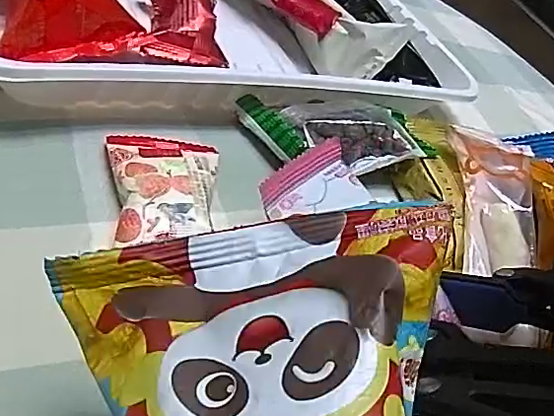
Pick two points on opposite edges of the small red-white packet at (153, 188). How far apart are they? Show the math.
Real size ≈ 3.9 cm
Edges: (119, 191), (213, 183)
Apparent size = √((213 - 119)² + (191 - 183)²) = 94 px
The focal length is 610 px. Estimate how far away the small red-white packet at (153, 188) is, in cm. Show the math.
Depth = focal length × real size / apparent size = 610 × 3.9 / 94 = 25.3 cm
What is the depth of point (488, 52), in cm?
51.5
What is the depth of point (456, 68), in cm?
37.1
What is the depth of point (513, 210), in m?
0.272
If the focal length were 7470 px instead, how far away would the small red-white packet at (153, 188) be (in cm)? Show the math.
Depth = focal length × real size / apparent size = 7470 × 3.9 / 94 = 309.9 cm
